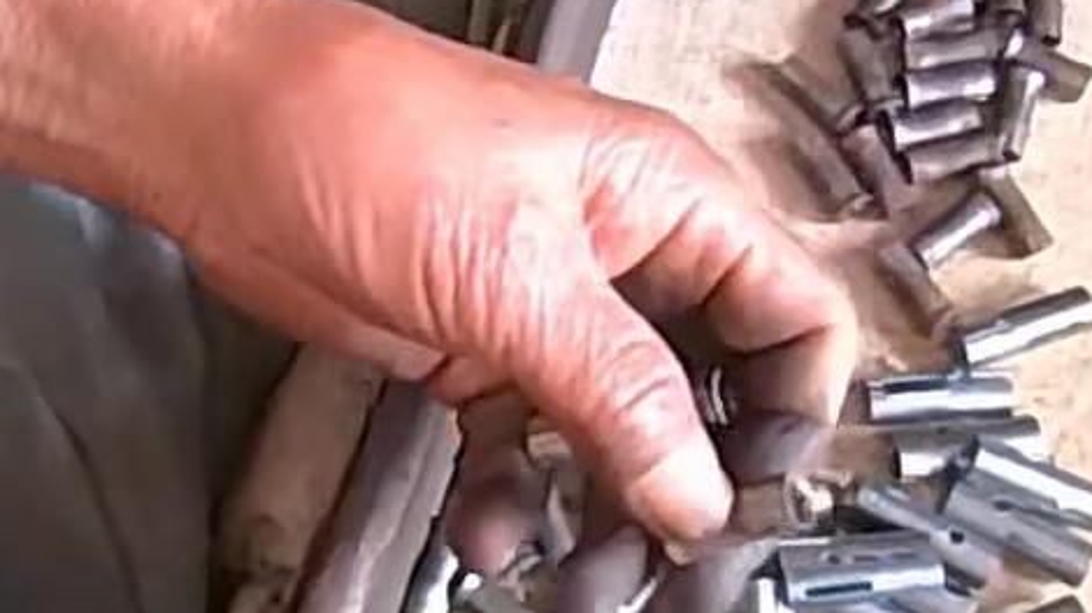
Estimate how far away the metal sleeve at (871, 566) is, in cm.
34.7
